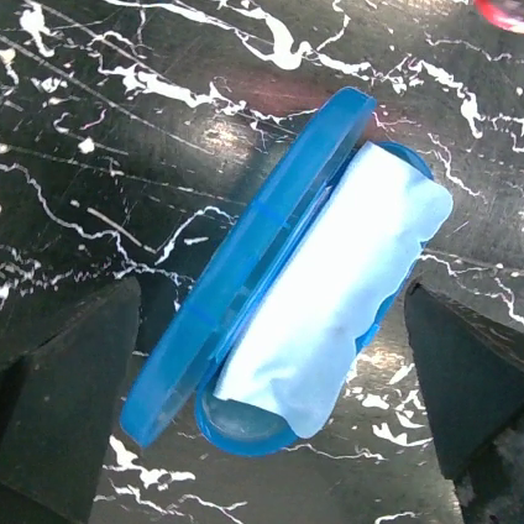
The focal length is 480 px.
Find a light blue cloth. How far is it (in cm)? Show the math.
Location: (288, 366)
Edge pixels: (264, 409), (410, 165)
Size in pixels = sqrt((410 - 264)^2 + (409 - 165)^2) = 284 px
Real size: about 13.2 cm
Distance = focal length * real size / size in pixels = 480 * 13.2 / 284 = 22.3 cm
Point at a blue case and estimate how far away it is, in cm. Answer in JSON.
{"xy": [183, 366], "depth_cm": 16.5}
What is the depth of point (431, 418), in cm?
12.8
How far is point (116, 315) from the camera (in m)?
0.131
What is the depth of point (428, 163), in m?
0.247
